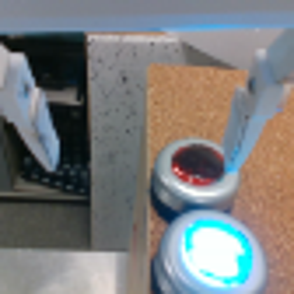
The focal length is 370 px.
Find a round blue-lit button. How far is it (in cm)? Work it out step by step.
Position in the image: (204, 250)
Edges: (159, 252), (260, 252)
Size in pixels = 260 − 159 = 101 px
Physical size ≈ 6.1 cm
Distance = focal length × physical size / size in pixels = 370 × 6.1 / 101 = 22.3 cm
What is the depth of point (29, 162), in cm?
195.4
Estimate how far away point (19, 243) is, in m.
1.75
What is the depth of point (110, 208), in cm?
157.3
